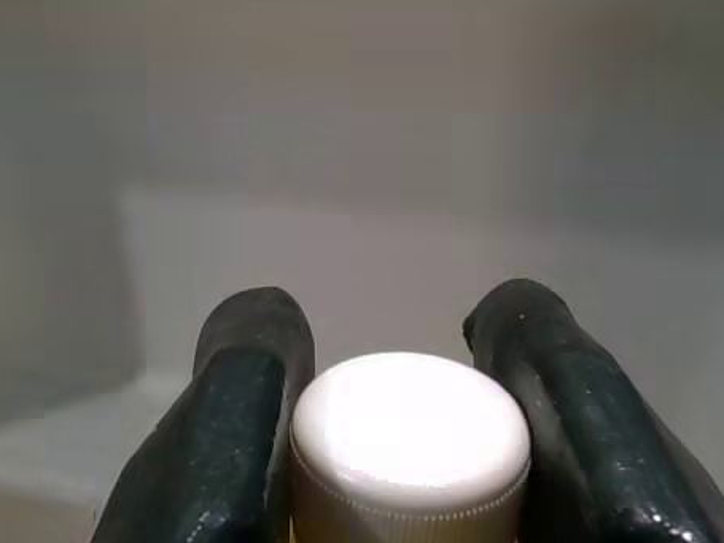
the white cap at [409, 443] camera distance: 6.7 centimetres
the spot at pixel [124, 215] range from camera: 26.2 centimetres
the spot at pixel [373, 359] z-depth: 7.9 centimetres
